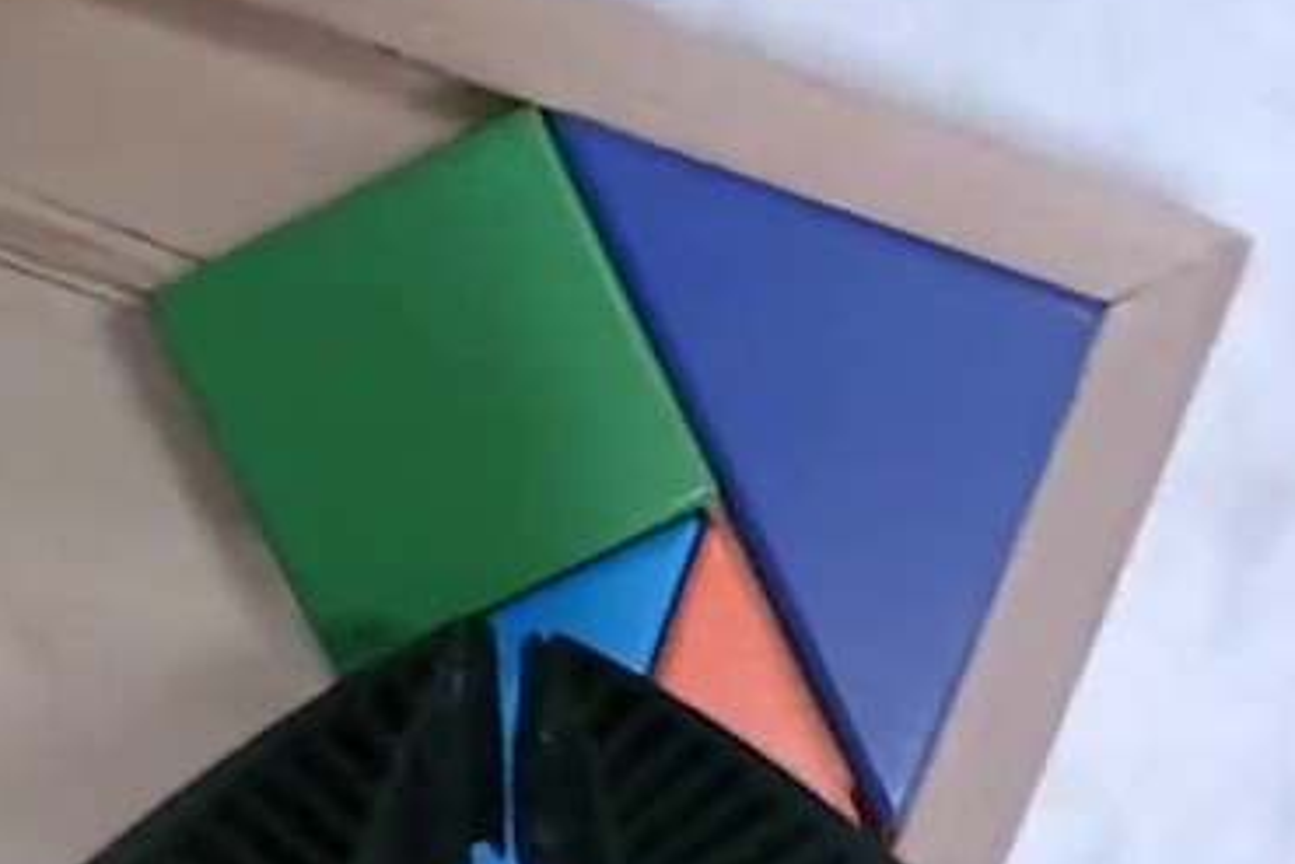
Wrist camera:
Operator: If you read the image row by row starting at the top edge, which of the green square or the light blue triangle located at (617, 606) comes up first? Format: JSON
Robot: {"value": "the green square"}
Operator: In normalised coordinates running from -1 at the right edge to +1 at the left edge, is the green square's horizontal coordinate negative or positive? Format: JSON
Robot: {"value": "positive"}
